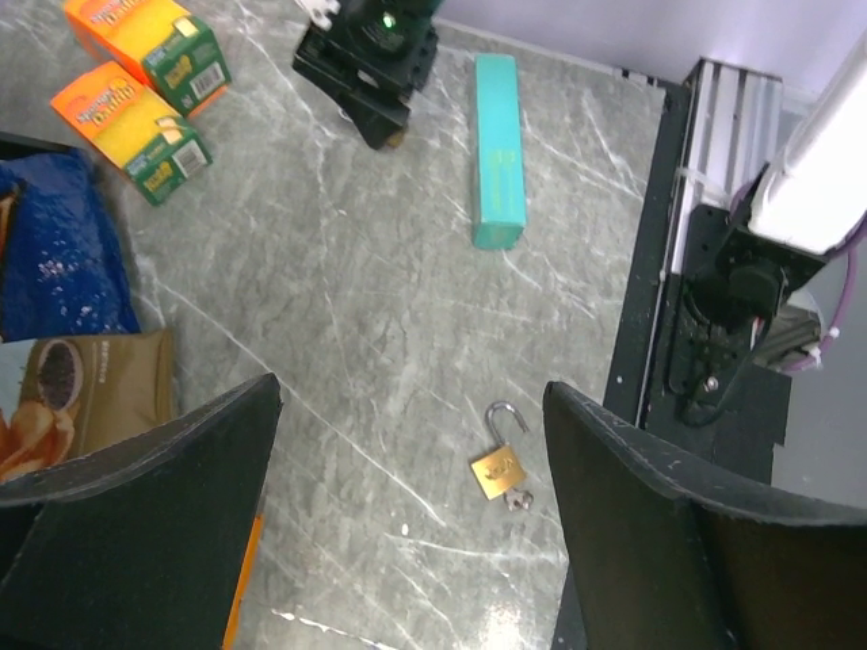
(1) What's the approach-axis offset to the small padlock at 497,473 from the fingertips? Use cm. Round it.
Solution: About 10 cm.
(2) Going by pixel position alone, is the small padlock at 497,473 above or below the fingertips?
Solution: Below.
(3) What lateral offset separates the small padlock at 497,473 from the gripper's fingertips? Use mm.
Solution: Right: 58 mm.
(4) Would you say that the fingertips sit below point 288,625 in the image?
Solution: No.
